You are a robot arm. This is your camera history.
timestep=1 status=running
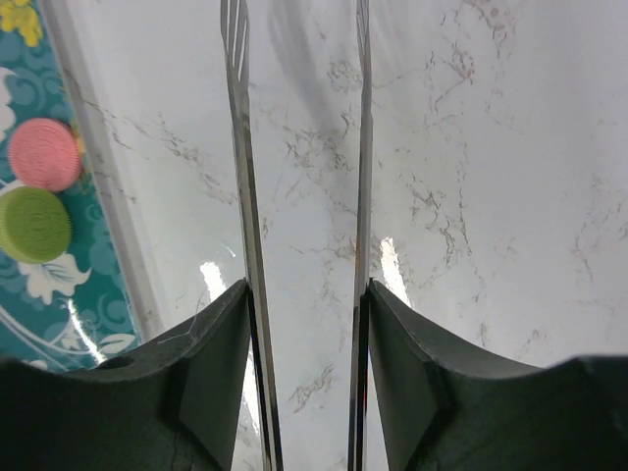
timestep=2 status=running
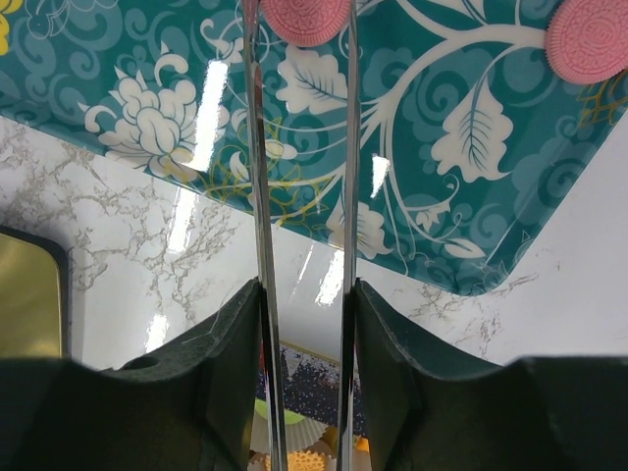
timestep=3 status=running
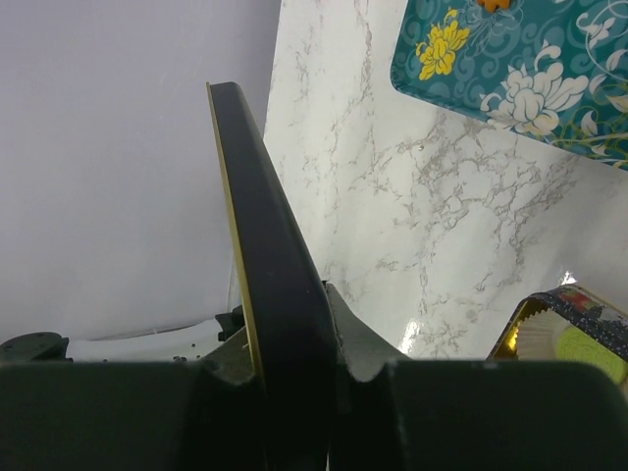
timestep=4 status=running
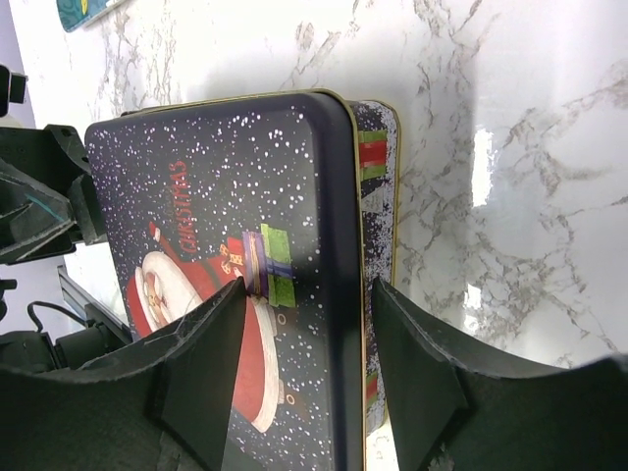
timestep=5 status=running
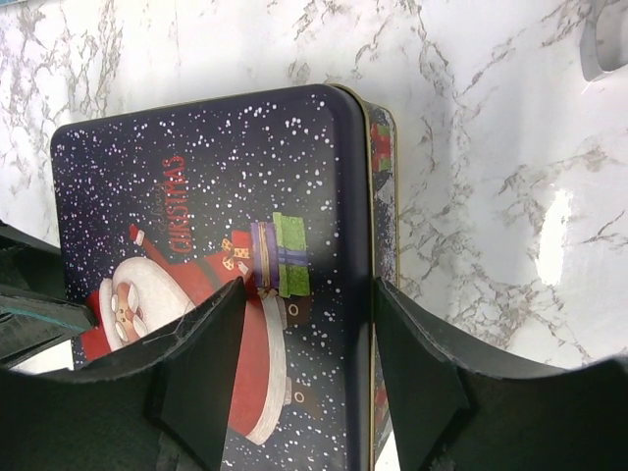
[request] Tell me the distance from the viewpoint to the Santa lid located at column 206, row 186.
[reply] The Santa lid located at column 206, row 186 sits about 15.1 cm away.
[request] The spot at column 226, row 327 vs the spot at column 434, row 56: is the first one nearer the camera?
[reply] Yes
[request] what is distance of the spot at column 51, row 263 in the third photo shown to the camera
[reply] It's 71.2 cm away.
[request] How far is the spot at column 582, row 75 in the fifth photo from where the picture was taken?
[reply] Roughly 14.1 cm.
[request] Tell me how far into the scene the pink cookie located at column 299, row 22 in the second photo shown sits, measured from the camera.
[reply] Its depth is about 18.6 cm.
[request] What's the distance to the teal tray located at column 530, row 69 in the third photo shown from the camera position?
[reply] It's 29.9 cm away.
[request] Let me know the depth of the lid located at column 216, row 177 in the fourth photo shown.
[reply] It's about 14.8 cm away.
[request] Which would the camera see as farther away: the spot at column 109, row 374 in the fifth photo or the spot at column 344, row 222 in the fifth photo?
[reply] The spot at column 344, row 222 in the fifth photo, I'd say.
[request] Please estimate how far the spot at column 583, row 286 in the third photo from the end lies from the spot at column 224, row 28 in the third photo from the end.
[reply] About 66.2 cm.
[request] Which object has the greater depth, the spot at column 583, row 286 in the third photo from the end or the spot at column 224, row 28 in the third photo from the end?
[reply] It's the spot at column 224, row 28 in the third photo from the end.
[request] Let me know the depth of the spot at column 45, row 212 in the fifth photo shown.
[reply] Looks like 31.9 cm.
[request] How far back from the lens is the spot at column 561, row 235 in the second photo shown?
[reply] Looks like 23.1 cm.
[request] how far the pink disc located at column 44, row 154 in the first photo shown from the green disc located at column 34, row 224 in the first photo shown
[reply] approx 4.6 cm
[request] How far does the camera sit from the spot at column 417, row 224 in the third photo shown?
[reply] Depth: 41.9 cm.
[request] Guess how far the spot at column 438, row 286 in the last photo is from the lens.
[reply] Maybe 18.1 cm.
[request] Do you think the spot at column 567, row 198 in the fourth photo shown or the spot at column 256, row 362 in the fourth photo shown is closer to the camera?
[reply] Should be the spot at column 567, row 198 in the fourth photo shown.
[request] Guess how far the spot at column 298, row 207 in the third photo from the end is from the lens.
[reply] 63.4 cm or so.
